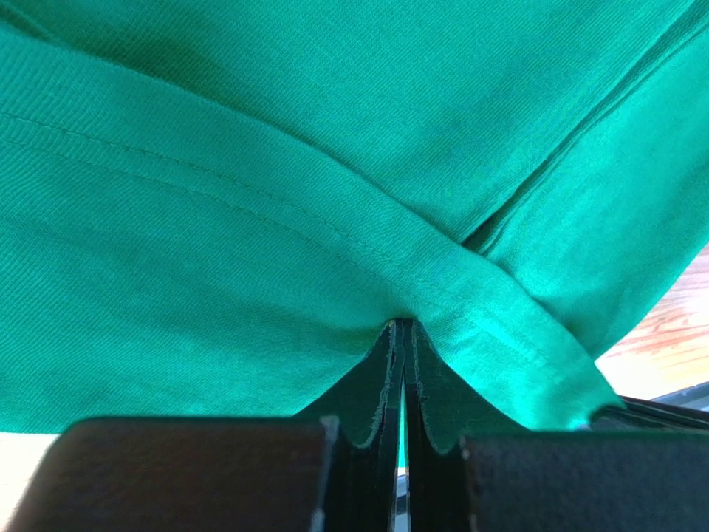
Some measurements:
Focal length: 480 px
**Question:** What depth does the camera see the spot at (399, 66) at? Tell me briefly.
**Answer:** I'd say 10.5 centimeters.

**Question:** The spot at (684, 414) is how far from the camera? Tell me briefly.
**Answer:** About 16.2 centimeters.

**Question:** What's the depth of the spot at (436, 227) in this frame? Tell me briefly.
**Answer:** Maybe 13.1 centimeters.

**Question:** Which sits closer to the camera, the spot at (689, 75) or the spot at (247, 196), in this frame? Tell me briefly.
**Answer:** The spot at (247, 196) is closer.

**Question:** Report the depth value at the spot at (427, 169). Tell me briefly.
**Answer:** Looks like 12.2 centimeters.

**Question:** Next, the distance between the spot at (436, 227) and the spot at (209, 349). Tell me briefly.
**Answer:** Roughly 6.8 centimeters in a straight line.

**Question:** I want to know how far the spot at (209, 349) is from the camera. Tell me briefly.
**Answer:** 12.7 centimeters.

